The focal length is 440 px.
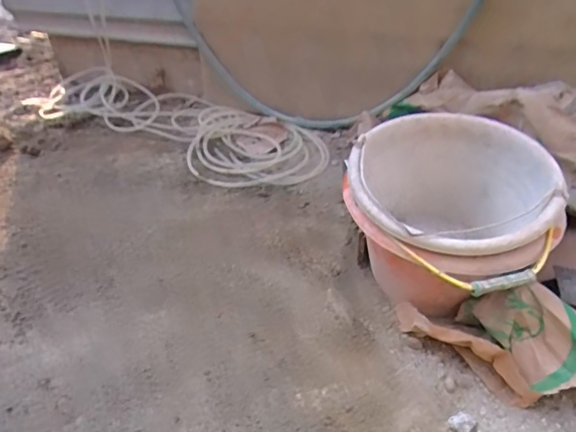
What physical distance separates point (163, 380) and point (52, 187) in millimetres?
687

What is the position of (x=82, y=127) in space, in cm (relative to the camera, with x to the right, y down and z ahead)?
(-61.4, -26.4, 131.6)

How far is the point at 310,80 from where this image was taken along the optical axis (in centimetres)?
158.5

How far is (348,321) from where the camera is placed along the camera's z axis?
0.687 metres

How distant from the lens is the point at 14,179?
3.651 ft

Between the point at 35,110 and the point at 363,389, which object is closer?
the point at 363,389

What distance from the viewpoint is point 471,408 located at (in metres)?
0.553

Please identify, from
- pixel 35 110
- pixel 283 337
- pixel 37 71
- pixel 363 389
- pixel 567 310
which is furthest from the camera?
pixel 37 71

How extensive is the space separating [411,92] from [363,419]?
758 millimetres

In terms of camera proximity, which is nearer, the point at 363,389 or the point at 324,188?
the point at 363,389

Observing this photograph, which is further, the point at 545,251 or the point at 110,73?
the point at 110,73

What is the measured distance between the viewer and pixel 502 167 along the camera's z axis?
0.664 metres

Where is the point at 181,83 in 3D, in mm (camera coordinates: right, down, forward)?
(-351, -434, 1443)

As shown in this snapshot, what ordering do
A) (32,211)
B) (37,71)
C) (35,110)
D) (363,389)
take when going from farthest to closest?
1. (37,71)
2. (35,110)
3. (32,211)
4. (363,389)

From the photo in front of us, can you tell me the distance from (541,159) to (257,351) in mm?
490

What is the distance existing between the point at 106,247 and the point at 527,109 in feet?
2.835

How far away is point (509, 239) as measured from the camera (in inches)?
19.88

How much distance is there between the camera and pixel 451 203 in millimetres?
724

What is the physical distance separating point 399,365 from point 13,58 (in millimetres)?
2209

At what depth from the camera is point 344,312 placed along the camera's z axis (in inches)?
27.57

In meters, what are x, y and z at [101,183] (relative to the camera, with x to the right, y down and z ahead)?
(-0.457, -0.081, 1.080)

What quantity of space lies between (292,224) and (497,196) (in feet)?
1.266

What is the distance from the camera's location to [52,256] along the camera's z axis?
85.1cm
